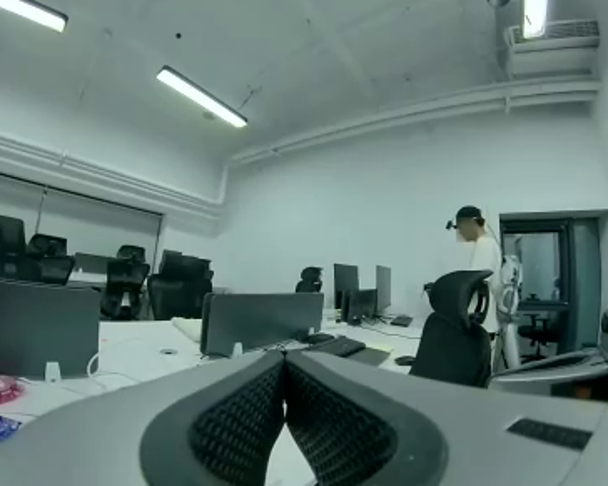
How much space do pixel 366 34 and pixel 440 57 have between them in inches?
34.49

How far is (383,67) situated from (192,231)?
12.042ft

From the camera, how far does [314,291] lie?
2.773 m

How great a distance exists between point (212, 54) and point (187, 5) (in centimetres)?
64.4

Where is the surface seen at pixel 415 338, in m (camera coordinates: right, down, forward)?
(0.704, 0.602, 1.503)

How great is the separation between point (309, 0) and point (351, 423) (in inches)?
108.89

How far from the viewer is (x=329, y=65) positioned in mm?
2524

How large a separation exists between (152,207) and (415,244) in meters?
3.587

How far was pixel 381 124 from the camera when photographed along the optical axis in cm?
269.7

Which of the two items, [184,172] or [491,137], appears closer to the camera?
[491,137]

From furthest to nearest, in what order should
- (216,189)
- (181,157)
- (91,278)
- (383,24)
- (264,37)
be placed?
(216,189) → (181,157) → (91,278) → (264,37) → (383,24)

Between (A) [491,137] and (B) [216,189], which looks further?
(B) [216,189]

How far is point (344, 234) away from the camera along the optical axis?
2984 millimetres

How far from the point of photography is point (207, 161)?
12.459 feet

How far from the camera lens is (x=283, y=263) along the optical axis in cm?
337.1

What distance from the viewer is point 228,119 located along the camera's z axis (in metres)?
2.719

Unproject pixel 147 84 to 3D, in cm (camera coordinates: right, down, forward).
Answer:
(-200.2, -206.7, 257.6)

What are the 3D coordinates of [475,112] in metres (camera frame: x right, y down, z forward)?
(1.922, -1.410, 2.345)

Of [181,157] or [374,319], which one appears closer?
[374,319]

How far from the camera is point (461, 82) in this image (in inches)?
94.18

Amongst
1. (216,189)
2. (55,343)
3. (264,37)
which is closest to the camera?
(55,343)

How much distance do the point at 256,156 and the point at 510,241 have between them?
11.504 feet

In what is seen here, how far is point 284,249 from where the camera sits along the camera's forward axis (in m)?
3.399
